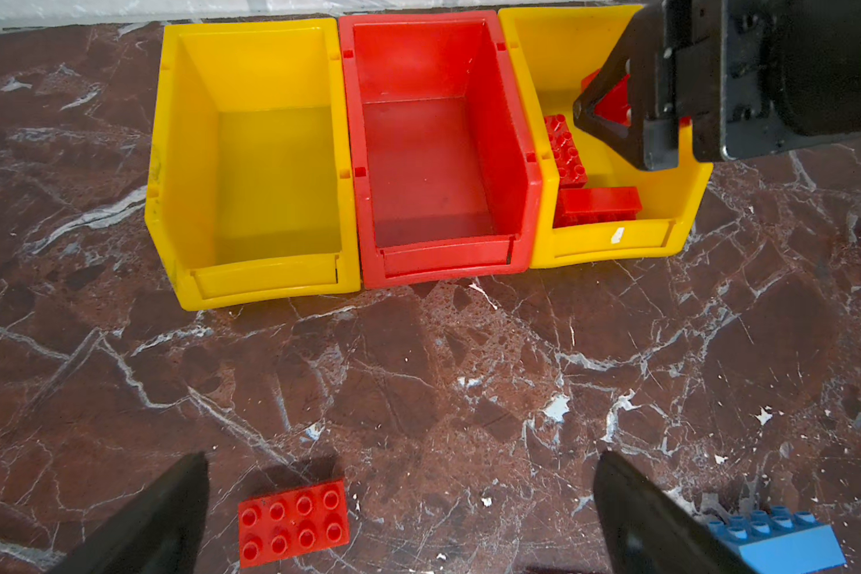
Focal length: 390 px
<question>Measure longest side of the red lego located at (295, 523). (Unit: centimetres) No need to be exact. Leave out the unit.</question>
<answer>6</answer>
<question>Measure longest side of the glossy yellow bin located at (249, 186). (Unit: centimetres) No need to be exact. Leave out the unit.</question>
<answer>18</answer>
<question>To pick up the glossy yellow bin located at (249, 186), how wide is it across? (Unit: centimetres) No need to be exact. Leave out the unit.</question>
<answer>12</answer>
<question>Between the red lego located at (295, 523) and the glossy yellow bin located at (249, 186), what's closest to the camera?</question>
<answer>red lego</answer>
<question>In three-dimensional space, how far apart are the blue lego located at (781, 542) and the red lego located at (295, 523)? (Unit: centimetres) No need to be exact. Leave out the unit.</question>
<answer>29</answer>
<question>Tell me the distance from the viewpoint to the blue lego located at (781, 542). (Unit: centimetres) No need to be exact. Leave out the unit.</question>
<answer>24</answer>
